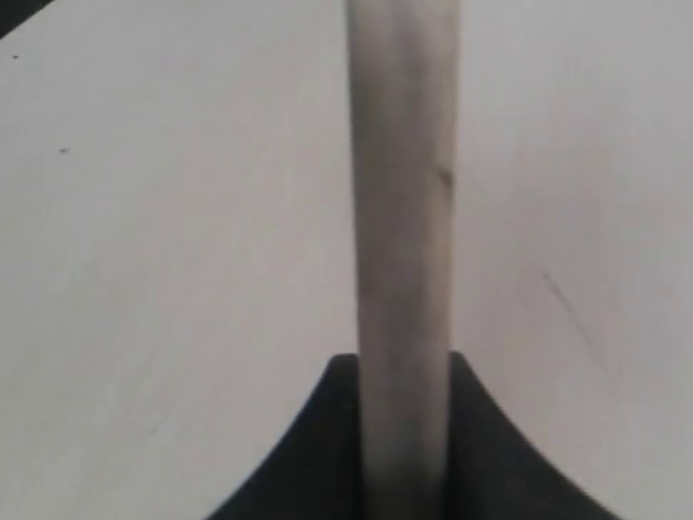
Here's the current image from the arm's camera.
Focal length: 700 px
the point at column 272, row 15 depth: 47.8 centimeters
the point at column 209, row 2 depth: 48.6 centimeters
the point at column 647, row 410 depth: 26.9 centimeters
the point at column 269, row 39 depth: 45.4 centimeters
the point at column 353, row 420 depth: 9.5 centimeters
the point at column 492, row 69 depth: 43.9 centimeters
